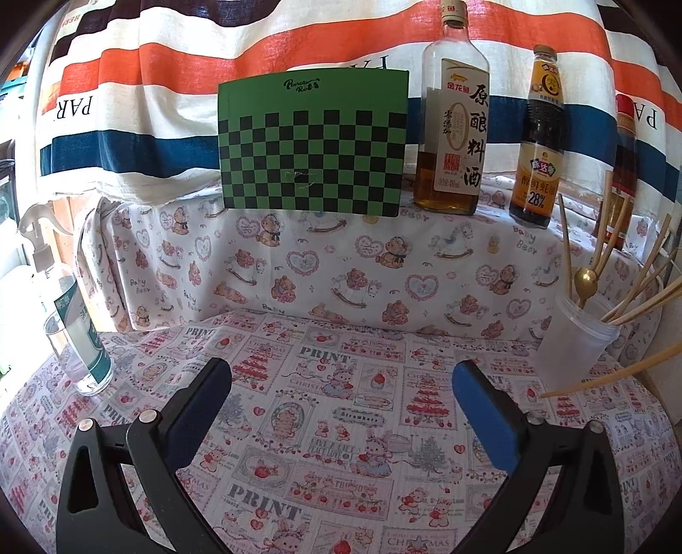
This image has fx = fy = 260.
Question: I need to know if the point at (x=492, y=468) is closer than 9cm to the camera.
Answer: No.

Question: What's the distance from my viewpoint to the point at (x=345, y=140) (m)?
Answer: 0.193m.

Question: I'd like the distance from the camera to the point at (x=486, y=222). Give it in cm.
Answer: 23.6cm.

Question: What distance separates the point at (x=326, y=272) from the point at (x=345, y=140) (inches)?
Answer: 5.7in.

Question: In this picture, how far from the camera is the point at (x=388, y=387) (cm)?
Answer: 23.6cm.

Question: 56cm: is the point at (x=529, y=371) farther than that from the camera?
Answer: No.

